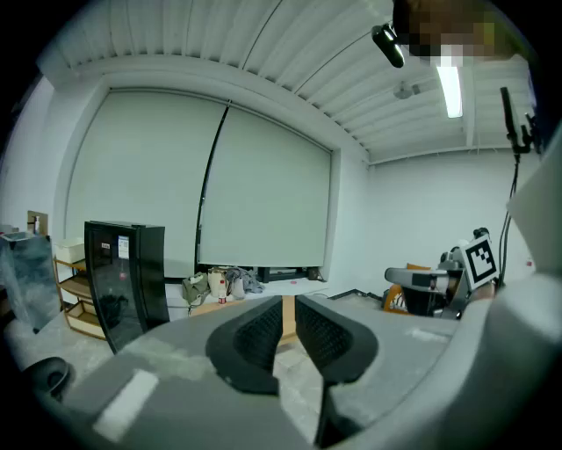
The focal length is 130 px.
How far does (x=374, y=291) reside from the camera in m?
2.224

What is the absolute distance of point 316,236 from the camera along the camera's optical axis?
2.028 meters

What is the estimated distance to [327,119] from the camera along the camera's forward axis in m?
1.650

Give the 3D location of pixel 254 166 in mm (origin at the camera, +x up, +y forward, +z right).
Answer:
(720, 1497, -369)

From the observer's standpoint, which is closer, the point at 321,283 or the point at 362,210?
the point at 321,283

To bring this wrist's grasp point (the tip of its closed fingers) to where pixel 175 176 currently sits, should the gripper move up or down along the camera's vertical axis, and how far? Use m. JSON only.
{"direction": "up", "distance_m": 0.557}

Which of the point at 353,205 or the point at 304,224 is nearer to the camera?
the point at 304,224

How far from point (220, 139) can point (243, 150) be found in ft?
0.980

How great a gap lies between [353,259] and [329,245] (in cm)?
71.0

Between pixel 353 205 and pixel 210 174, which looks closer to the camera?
pixel 210 174

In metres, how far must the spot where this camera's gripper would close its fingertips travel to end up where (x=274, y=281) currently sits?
1.822

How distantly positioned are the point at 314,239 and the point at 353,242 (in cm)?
82.3

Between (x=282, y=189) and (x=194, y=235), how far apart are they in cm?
117.4

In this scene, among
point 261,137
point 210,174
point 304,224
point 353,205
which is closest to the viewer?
point 210,174

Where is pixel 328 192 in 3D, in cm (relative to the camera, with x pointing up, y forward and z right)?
(56.8, 210.4, 73.0)

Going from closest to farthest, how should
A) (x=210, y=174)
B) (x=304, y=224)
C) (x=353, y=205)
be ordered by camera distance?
(x=210, y=174) < (x=304, y=224) < (x=353, y=205)

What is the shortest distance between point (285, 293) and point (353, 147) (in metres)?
2.611

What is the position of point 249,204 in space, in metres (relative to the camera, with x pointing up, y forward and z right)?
(0.256, 1.510, -0.410)

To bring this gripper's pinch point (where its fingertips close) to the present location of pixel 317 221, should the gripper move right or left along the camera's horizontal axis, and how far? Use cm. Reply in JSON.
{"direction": "right", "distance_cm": 49.6}

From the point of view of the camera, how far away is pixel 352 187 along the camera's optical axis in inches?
85.01

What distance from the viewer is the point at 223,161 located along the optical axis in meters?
1.322

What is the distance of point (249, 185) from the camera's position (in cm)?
149.2

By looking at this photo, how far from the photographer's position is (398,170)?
6.652ft

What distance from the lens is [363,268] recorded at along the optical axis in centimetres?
245.8

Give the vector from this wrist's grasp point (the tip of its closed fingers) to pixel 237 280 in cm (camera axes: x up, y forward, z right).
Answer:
(-47.9, 108.7, -46.8)

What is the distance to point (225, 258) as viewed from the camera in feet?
4.645

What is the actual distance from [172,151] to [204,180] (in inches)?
18.66
